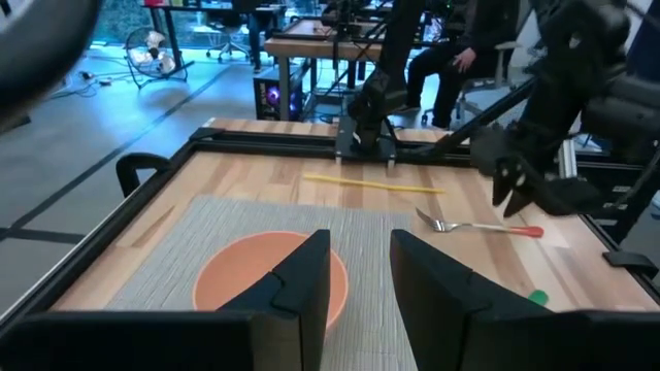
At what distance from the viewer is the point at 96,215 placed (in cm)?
182.9

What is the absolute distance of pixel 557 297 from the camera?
0.408 m

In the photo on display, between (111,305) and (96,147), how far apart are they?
2.638m

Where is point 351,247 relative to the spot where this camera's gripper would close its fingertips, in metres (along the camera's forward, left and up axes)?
(0.363, -0.016, -0.064)

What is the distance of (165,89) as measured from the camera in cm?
363.3

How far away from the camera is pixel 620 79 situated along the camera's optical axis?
12.65 inches

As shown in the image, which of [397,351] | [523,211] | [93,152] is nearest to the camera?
[397,351]

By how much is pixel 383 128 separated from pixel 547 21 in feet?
1.130

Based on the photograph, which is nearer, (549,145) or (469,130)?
(549,145)

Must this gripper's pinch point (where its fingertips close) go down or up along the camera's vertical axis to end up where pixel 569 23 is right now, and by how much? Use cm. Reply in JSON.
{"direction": "up", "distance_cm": 18.9}

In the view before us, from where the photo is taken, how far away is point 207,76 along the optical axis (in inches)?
160.85

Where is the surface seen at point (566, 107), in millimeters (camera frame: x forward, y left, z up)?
(360, -255, 89)

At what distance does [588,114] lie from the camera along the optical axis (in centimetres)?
33.9

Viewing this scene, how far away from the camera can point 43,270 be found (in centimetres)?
149.1

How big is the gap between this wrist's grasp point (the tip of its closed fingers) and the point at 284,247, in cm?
28.6

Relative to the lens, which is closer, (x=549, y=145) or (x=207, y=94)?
(x=549, y=145)

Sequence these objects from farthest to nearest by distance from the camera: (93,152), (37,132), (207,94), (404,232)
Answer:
1. (207,94)
2. (37,132)
3. (93,152)
4. (404,232)

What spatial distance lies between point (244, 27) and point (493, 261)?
4.098m

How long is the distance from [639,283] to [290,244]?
0.453m

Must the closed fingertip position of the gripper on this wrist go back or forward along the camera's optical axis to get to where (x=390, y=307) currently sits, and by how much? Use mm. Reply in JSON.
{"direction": "forward", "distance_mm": 279}

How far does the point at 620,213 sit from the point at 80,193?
8.195 ft

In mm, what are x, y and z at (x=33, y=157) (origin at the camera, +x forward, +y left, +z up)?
(2343, 2120, 226)

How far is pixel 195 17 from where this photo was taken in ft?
12.939

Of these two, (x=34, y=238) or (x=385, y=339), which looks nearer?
(x=385, y=339)

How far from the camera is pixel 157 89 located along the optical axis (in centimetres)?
362.7

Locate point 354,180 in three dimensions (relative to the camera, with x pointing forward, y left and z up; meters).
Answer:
(0.625, -0.041, 0.015)

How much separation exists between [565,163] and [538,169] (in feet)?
0.908
